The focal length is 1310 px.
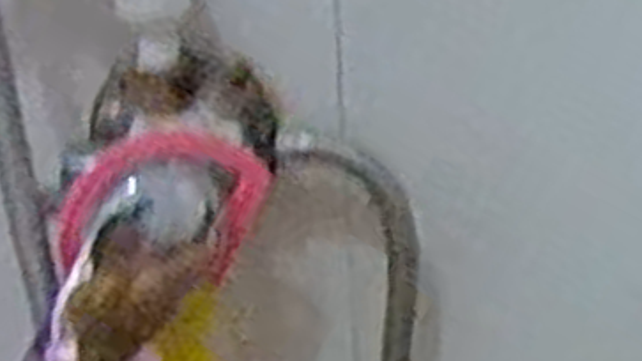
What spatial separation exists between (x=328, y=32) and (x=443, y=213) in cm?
10.5

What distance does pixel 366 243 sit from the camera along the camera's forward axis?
582 millimetres

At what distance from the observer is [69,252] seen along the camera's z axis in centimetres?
49.5

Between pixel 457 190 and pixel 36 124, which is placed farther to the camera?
pixel 457 190

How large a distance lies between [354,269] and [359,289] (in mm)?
11

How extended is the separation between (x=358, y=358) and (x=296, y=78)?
0.461ft

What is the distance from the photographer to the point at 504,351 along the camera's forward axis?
625 mm

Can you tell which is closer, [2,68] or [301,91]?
[2,68]

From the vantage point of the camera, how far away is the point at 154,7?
0.515m

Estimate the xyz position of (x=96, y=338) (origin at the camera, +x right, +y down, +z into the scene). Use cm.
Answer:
(-9.3, 6.6, 53.7)

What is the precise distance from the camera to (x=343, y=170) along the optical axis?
0.556m

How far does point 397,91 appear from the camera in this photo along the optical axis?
573 mm

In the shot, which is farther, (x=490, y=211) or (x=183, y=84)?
(x=490, y=211)

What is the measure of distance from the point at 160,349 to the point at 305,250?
9.1 cm

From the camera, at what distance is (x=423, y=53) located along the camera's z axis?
1.875 feet

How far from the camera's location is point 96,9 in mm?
504

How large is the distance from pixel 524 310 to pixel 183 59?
0.208 m

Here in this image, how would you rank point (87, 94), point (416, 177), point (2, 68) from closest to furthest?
point (2, 68) < point (87, 94) < point (416, 177)

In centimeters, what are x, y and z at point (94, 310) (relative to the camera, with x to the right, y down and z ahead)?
(-9.2, 5.3, 52.5)

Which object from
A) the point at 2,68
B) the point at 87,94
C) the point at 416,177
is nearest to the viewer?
the point at 2,68

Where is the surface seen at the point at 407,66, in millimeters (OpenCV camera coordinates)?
(37, -49, 571)

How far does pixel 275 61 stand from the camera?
0.547 m

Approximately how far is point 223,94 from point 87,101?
55 millimetres
